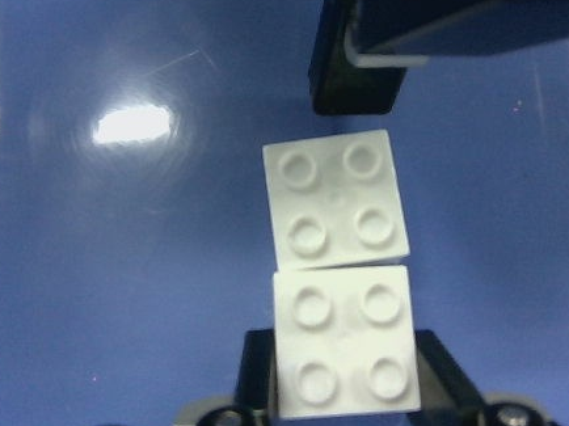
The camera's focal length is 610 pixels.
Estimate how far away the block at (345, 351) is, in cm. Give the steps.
Real size ≈ 3.0 cm
Edge pixels: (340, 269), (349, 413)
Size in pixels = √((349 − 340)² + (413 − 269)²) = 144 px
Distance from the camera = focal length × real size / size in pixels = 610 × 3.0 / 144 = 12.7 cm
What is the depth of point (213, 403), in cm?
11.8
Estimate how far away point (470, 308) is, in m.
0.159
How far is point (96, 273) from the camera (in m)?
0.164
